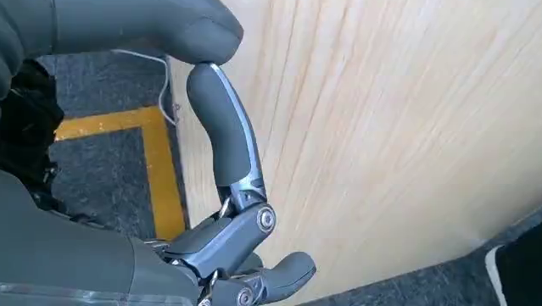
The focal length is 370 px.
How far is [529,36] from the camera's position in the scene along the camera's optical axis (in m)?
0.249

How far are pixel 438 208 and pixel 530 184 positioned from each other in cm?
15.3

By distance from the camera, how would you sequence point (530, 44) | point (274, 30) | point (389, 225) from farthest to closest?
1. point (389, 225)
2. point (530, 44)
3. point (274, 30)

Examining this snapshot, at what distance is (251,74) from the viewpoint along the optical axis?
19.4 cm

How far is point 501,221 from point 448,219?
200mm

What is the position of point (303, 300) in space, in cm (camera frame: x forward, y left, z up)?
(69.8, -6.0, -28.1)

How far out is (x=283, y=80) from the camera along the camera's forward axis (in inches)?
8.05

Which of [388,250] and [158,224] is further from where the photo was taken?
[158,224]

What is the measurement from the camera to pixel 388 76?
232mm

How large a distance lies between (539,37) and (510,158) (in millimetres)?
209

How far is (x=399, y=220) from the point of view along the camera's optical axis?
1.569 feet

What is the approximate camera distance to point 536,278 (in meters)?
0.669

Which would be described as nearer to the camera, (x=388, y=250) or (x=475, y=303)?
(x=388, y=250)

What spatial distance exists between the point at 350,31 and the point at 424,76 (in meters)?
0.079

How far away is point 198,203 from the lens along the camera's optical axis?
11.14 inches

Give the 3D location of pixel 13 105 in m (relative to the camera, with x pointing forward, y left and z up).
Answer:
(0.380, 0.281, 0.052)

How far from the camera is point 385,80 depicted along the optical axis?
0.772 feet

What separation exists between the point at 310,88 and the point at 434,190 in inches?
10.84

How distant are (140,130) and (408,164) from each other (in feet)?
2.343

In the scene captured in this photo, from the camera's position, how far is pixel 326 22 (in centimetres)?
18.2

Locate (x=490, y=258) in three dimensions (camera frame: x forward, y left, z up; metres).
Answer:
(0.814, -0.471, -0.227)

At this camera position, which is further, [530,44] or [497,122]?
[497,122]

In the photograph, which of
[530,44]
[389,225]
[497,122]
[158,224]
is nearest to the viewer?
[530,44]
